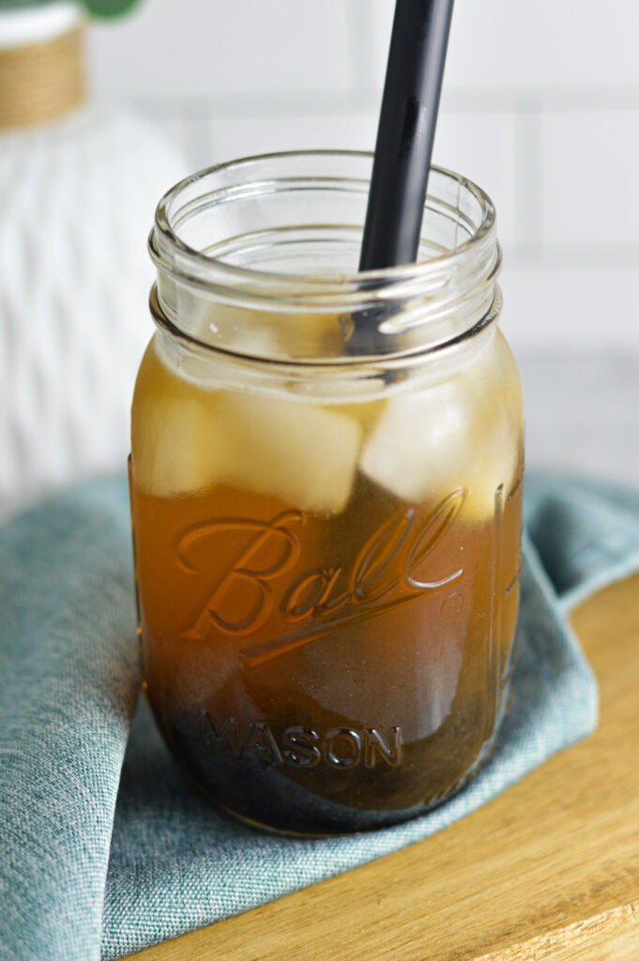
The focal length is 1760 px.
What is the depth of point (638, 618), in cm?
48.2
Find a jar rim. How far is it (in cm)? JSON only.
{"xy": [296, 282], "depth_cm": 33.3}
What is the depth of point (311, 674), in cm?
36.1
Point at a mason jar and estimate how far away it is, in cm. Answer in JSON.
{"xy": [323, 497], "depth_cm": 34.6}
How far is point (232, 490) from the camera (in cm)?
35.0
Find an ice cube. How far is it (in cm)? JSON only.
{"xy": [450, 437], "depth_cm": 34.9}
